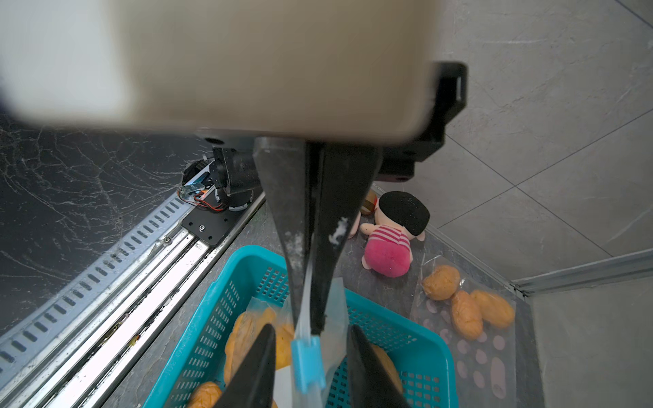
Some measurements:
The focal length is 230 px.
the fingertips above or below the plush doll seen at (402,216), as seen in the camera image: Below.
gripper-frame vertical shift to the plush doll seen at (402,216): 5.8 inches down.
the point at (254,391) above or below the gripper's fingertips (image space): Below.
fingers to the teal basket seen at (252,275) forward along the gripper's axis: 7.7 inches.
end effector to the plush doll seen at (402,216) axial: 14.2 inches.
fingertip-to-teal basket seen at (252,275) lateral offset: 3.7 inches to the left.
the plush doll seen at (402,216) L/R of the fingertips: Right.
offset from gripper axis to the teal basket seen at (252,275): 3.7 inches to the left, 5.9 inches down.
